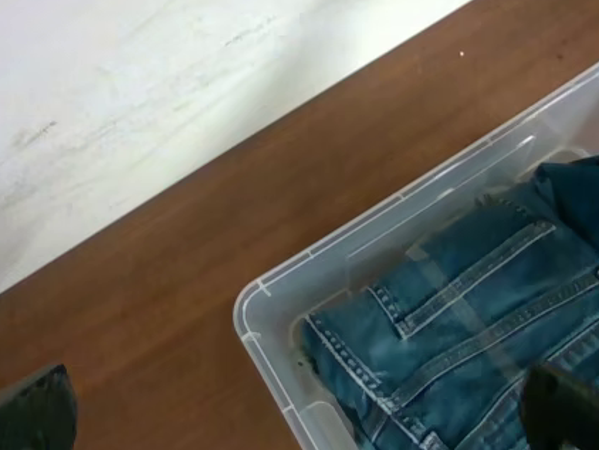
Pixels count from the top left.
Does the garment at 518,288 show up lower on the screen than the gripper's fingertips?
no
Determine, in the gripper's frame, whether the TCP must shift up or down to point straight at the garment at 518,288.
down
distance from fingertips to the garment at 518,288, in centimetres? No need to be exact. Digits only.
30
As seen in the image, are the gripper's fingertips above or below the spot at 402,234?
below
